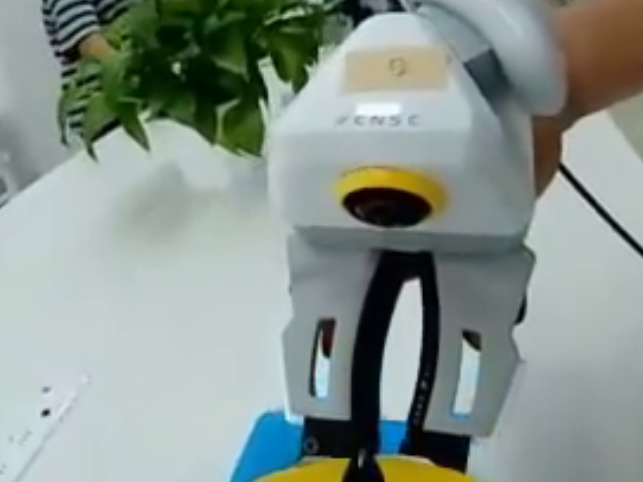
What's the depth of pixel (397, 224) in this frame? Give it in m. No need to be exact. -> 0.13
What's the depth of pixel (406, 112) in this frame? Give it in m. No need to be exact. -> 0.11
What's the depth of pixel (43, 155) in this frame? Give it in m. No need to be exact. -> 2.87
